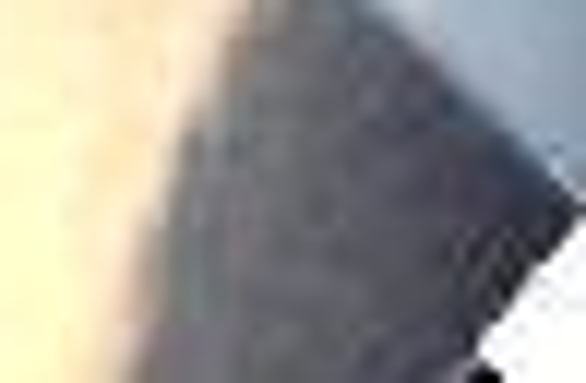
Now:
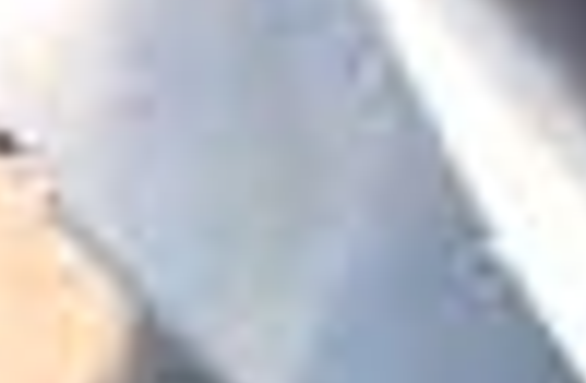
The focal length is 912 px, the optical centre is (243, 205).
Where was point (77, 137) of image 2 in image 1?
out of view
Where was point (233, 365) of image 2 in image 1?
out of view
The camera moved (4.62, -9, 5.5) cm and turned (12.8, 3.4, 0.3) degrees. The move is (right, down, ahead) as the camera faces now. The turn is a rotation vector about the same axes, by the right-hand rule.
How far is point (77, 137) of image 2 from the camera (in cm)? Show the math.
Match in image 1: out of view, so can't triangulate
Depth ≈ 44.5 cm
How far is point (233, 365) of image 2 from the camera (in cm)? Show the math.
Match in image 1: out of view, so can't triangulate
Depth ≈ 41.3 cm
